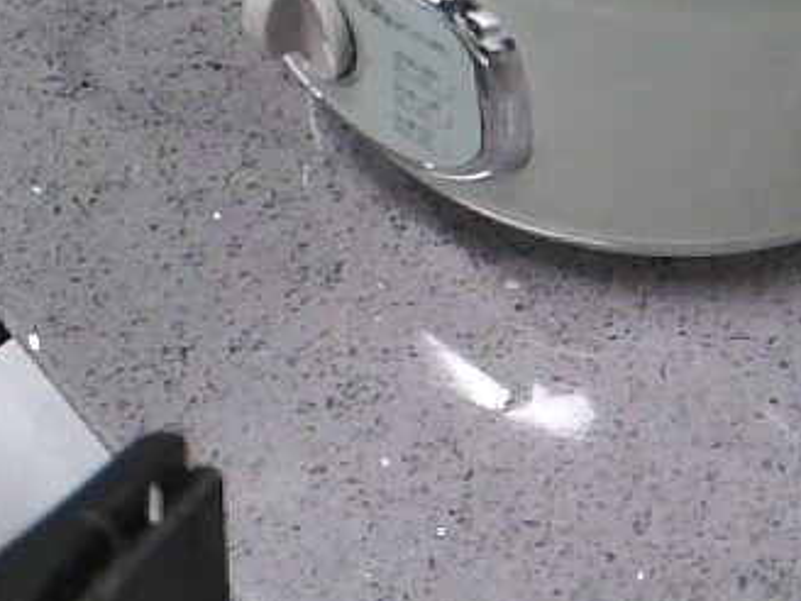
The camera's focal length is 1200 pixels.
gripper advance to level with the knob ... 0.19 m
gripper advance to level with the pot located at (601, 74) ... 0.16 m
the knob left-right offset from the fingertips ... left by 0.06 m
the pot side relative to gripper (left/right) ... right
